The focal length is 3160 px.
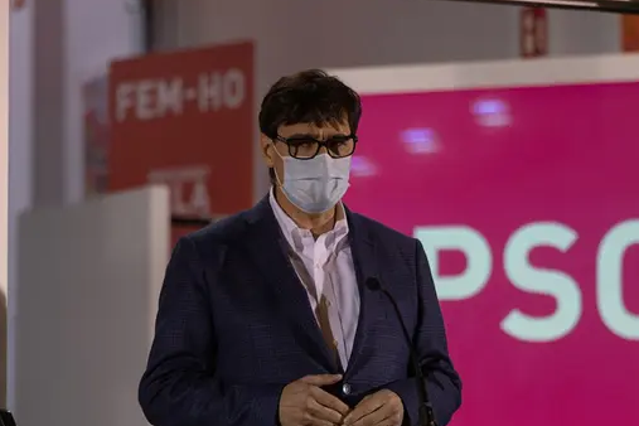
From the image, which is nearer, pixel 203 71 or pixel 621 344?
pixel 621 344

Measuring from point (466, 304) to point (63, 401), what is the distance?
121 cm

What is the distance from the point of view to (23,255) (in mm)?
9758

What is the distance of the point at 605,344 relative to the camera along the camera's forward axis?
9.18m

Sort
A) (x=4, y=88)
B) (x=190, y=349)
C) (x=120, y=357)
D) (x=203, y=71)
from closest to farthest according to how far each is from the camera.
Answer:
(x=190, y=349)
(x=4, y=88)
(x=120, y=357)
(x=203, y=71)

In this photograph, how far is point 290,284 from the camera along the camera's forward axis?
5196 mm

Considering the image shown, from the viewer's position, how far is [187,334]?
5147 millimetres

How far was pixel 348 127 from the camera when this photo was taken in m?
5.26

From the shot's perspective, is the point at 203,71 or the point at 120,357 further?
the point at 203,71

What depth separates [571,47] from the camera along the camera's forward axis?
42.7ft

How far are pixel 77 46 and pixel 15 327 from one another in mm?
6237

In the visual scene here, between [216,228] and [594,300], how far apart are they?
4.00 meters

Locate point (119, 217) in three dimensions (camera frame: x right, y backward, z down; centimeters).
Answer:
(-57, -899, 1)

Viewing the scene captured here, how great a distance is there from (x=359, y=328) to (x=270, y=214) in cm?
33

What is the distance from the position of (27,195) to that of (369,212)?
8.41 metres

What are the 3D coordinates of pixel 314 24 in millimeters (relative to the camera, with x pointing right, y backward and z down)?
(-23, -14507, -864)

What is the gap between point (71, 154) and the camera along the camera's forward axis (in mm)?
17105

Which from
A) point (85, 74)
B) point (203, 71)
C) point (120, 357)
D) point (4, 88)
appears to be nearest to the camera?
point (4, 88)

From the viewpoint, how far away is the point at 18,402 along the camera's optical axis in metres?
9.59

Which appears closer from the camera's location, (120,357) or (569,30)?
(120,357)

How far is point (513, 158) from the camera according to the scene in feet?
30.9

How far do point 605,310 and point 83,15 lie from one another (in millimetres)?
8363

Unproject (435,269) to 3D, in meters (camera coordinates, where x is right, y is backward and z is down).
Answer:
(0.34, -9.33, 0.17)
